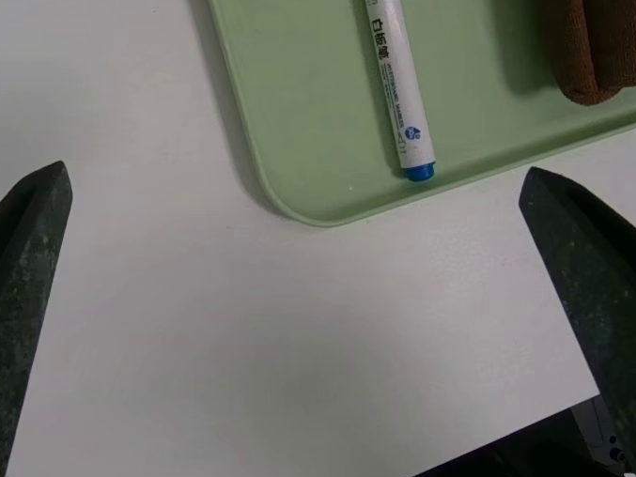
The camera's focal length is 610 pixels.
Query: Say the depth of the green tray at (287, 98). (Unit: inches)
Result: about 11.2 in
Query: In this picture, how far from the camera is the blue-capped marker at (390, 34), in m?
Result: about 0.283 m
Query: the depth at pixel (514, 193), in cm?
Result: about 33.4 cm
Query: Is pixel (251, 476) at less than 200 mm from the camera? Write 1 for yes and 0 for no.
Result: 0
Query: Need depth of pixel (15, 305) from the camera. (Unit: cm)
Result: about 8.7 cm
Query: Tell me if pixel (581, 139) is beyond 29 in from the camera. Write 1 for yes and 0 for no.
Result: 0
